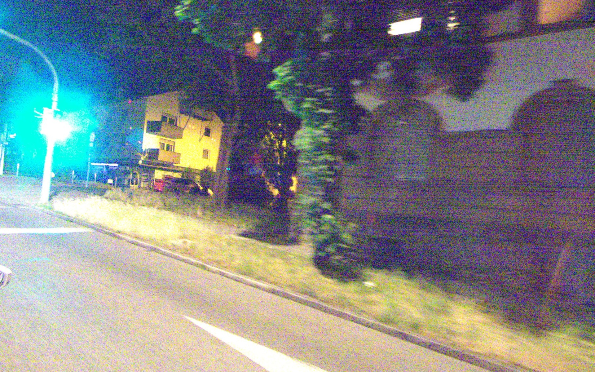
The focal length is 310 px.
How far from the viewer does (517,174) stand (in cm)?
626

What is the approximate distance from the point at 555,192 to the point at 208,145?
36323 mm

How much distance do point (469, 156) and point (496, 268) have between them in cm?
233

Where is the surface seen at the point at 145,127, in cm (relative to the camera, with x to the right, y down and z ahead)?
(-1550, -648, 3086)

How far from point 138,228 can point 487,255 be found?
25.8ft

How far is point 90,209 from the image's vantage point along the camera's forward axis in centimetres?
871

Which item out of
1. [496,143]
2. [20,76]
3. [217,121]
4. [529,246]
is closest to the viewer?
[529,246]

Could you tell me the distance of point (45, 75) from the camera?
24.8m

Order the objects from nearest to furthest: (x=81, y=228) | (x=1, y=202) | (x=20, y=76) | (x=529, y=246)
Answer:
(x=529, y=246) → (x=81, y=228) → (x=1, y=202) → (x=20, y=76)

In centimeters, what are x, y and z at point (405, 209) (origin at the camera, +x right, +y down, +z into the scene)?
(255, 34, 733)

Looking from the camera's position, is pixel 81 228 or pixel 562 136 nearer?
pixel 562 136

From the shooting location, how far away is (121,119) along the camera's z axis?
33.1m

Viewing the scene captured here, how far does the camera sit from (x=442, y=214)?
6907 millimetres

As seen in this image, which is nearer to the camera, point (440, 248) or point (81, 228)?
point (440, 248)

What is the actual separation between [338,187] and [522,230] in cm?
390

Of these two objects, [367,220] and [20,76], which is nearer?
[367,220]

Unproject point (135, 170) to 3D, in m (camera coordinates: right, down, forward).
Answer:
(-20.85, -2.87, 39.08)

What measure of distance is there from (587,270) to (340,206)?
4645 mm

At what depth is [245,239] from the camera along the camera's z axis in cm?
768

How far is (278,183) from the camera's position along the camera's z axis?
2390cm

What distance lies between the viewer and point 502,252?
20.5 feet

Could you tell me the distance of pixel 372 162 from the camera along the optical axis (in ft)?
26.3

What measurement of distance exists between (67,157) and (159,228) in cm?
4059
